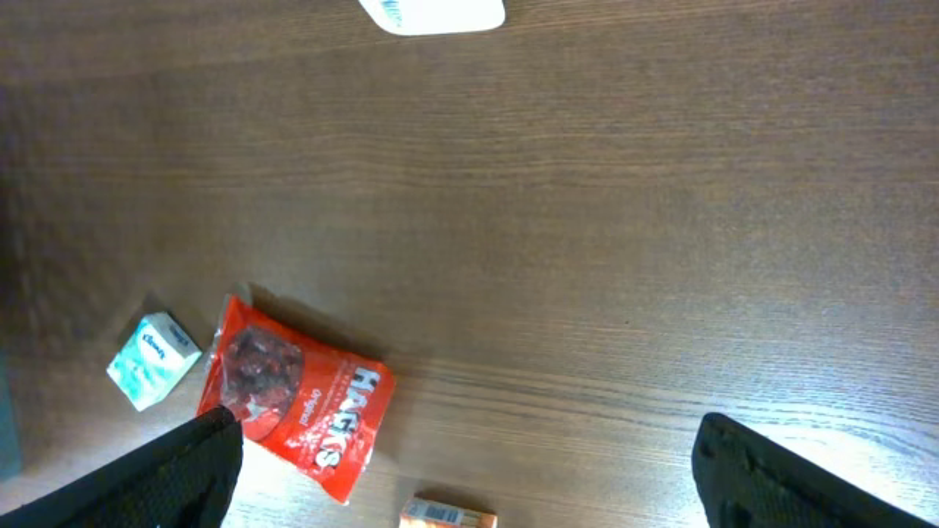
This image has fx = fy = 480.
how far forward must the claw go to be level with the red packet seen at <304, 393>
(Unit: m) 0.218 m.
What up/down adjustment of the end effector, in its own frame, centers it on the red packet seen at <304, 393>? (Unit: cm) Down by 17.3 cm.
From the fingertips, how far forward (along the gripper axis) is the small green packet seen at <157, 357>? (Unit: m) 0.263 m.
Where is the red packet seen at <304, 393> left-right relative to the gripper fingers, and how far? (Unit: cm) Left by 12.5 cm.
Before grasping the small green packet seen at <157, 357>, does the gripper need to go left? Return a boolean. True
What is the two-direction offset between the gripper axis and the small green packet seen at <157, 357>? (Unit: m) Left by 0.267 m; down by 0.172 m.
